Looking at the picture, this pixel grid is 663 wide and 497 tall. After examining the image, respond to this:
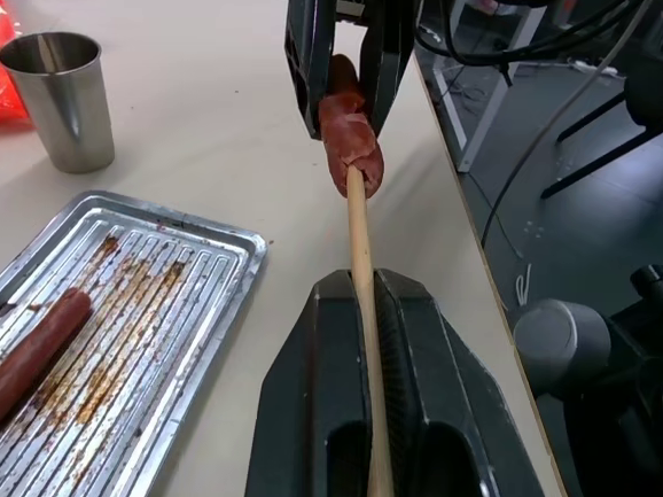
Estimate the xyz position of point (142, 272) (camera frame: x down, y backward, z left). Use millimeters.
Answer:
(15, -282, 119)

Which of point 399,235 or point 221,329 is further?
point 399,235

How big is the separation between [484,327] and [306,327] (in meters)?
0.23

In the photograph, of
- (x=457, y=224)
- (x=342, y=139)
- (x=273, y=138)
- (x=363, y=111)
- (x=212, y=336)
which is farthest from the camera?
(x=273, y=138)

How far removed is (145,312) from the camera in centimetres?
26.3

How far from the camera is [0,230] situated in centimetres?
29.6

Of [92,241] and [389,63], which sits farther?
[92,241]

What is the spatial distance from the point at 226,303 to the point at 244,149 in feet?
0.55

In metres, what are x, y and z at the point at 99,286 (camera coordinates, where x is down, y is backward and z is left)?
(0.023, -0.271, 0.141)

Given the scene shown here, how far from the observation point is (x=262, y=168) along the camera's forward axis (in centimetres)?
37.2

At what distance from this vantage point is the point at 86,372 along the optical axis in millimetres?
232

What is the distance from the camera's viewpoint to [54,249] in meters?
0.29

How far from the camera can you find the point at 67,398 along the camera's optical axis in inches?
8.71

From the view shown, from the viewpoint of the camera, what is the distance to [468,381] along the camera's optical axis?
64 millimetres

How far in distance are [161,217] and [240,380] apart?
0.14 metres

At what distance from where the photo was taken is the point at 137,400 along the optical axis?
22.5 cm

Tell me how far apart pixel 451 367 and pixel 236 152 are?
348mm

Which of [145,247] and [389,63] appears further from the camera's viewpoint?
[145,247]

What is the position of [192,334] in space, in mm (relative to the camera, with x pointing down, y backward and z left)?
(49, -254, 79)

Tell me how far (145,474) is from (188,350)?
0.07 meters

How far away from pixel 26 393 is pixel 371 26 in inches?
9.09

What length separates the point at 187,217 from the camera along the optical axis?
0.31m

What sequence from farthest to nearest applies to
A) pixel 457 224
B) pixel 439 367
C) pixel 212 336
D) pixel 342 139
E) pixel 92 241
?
pixel 457 224 > pixel 92 241 > pixel 212 336 > pixel 342 139 > pixel 439 367
